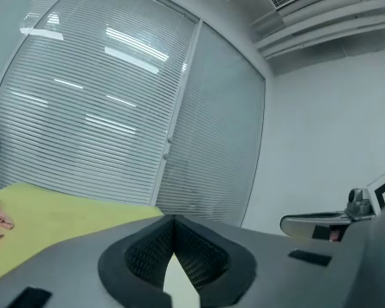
| pixel (x=183, y=196) depth | 864 mm |
| farther one between pixel (x=124, y=74) and pixel (x=197, y=74) | pixel (x=197, y=74) |
| pixel (x=56, y=106) distance from viewpoint | 400 mm |
| pixel (x=248, y=109) camera range | 1237 mm |
| est. distance pixel (x=248, y=109) to pixel (x=253, y=47) | 916 mm |
| dist pixel (x=64, y=213) to pixel (x=124, y=74) | 734 mm |
| straight-line distance pixel (x=183, y=196) to pixel (x=197, y=74) | 884 mm |
